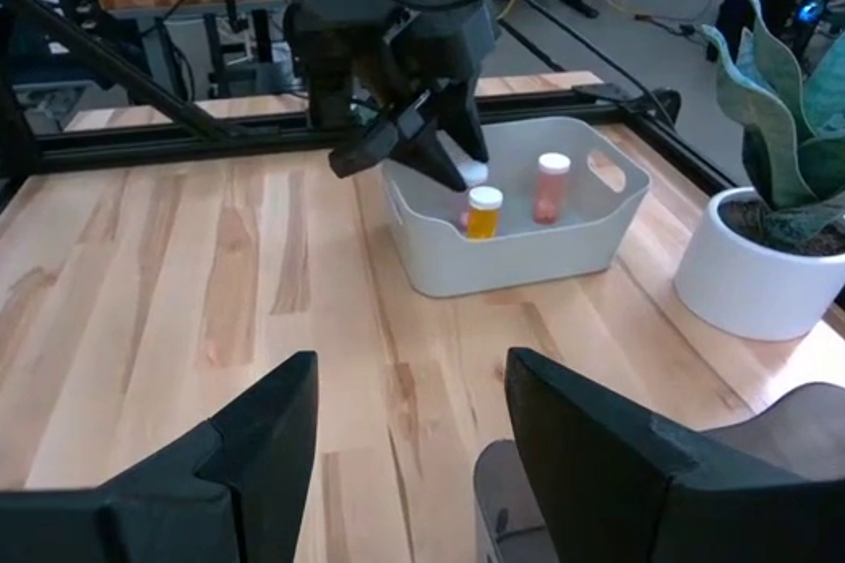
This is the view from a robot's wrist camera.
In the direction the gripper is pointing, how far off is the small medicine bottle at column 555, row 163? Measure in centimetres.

37.0

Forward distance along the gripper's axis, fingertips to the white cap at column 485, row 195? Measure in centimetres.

32.6

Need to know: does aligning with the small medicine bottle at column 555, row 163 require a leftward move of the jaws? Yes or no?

No

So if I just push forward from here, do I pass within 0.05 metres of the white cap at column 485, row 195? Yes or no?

No

